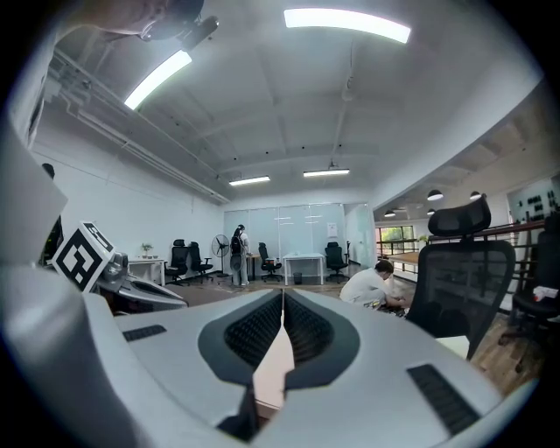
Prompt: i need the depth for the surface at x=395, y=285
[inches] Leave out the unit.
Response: 86.8

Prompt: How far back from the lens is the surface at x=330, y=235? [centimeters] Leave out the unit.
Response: 404.7

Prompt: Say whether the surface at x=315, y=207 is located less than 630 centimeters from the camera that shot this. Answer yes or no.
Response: yes

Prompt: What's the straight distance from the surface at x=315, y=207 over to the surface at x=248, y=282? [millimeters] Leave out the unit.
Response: 3066

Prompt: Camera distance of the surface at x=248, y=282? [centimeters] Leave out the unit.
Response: 334.1

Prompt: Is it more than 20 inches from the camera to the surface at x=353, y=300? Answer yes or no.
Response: yes

